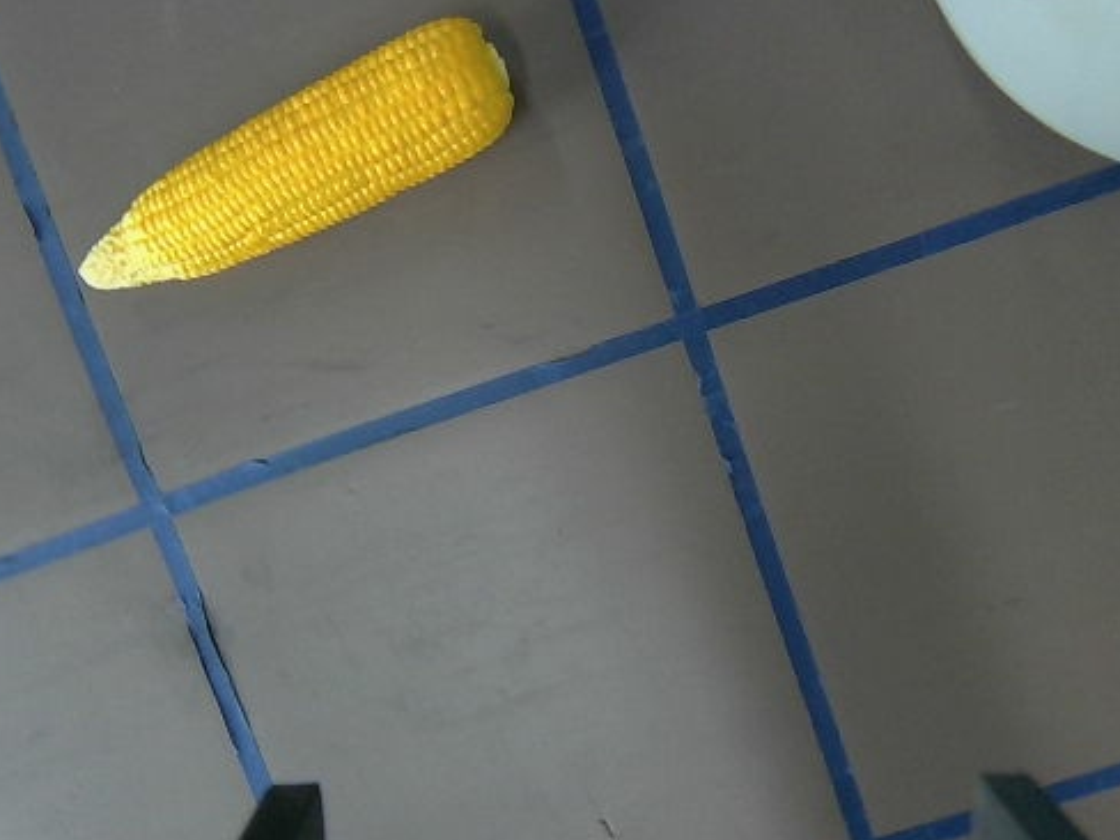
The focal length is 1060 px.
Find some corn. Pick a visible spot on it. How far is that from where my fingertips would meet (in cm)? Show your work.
Where the fingertips would meet: at (639, 802), depth ≈ 16.0 cm
Corn: at (405, 113), depth ≈ 38.4 cm
Forward = object depth - fingertip depth = 38.4 - 16.0 = 22.4 cm
Right of the fingertips ≈ -6.8 cm
Down from the fingertips ≈ -16.8 cm
Total distance = √(forward² + right² + down²) = √(22.4² + (-6.8)² + (-16.8)²) = 28.8 cm
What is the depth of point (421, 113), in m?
0.385
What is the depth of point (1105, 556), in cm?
43.7
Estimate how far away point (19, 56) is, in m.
0.435
